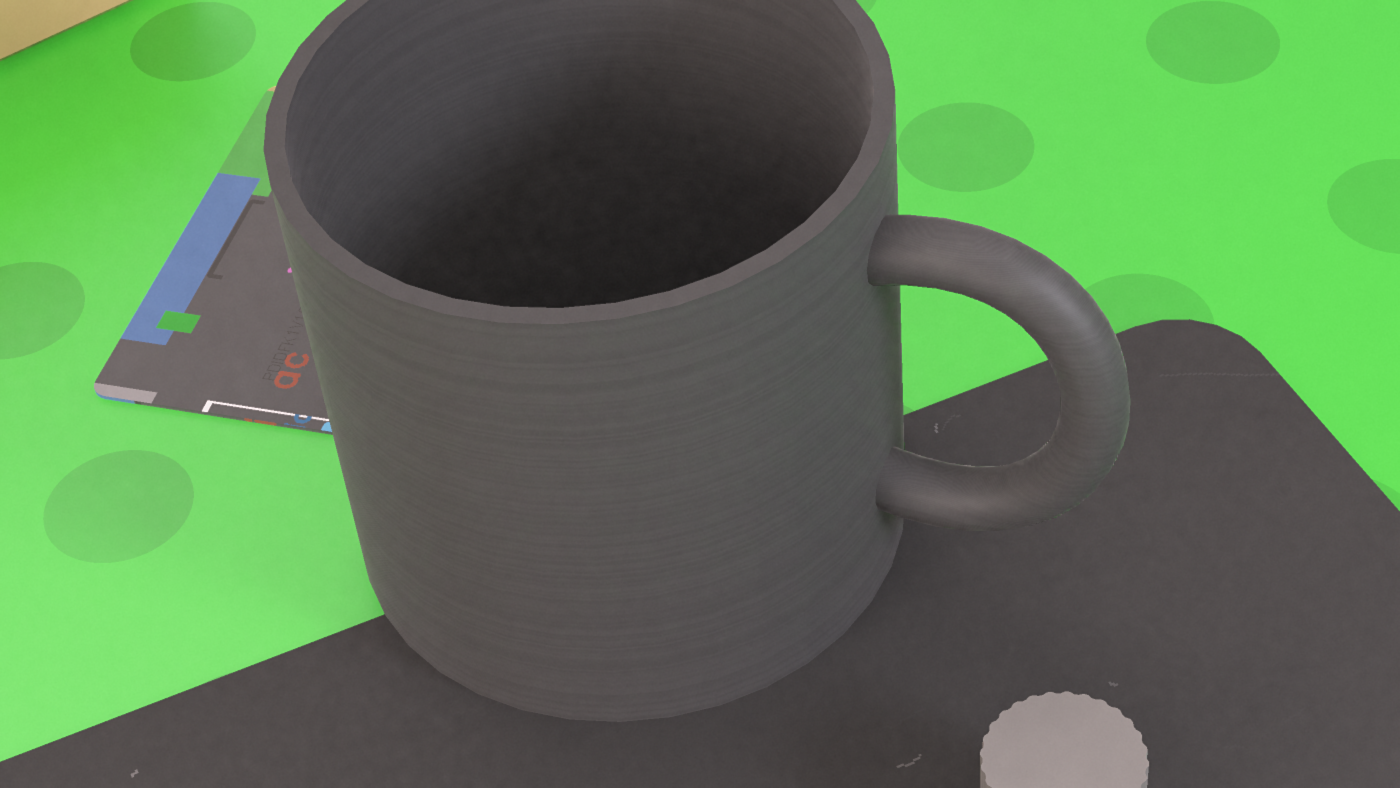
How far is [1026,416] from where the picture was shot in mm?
445

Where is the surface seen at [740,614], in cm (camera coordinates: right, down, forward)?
(0.6, 3.3, 39.5)

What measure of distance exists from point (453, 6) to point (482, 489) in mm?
82

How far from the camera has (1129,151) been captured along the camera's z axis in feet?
1.608

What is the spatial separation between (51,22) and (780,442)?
227 mm

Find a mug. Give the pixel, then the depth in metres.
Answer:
(660, 421), 0.361 metres

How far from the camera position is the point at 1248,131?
0.492 meters

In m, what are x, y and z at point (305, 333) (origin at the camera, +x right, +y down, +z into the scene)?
(-0.070, -0.011, 0.471)

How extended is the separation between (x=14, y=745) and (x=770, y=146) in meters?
0.151

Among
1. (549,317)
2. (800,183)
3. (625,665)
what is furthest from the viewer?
(800,183)

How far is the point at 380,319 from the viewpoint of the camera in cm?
35.7

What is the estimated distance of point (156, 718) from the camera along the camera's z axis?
414mm

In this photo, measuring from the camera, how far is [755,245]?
1.458 feet

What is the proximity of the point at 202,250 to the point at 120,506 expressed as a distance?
62mm

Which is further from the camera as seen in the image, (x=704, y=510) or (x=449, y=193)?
(x=449, y=193)

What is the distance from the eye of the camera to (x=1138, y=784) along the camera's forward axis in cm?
36.5

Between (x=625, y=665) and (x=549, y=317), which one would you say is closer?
(x=549, y=317)

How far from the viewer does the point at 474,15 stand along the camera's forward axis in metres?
0.412
